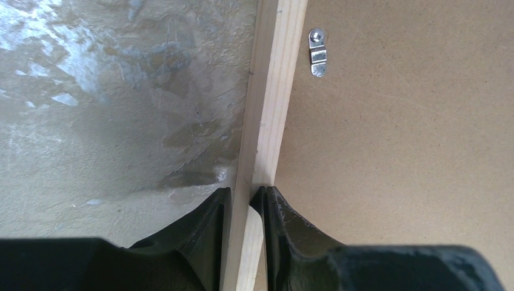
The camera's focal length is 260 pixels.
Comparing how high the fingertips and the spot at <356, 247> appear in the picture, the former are higher.
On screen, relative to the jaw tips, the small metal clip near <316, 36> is higher.
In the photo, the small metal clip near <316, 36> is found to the right of the gripper.
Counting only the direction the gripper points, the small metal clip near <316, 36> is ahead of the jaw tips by 5.5 cm.
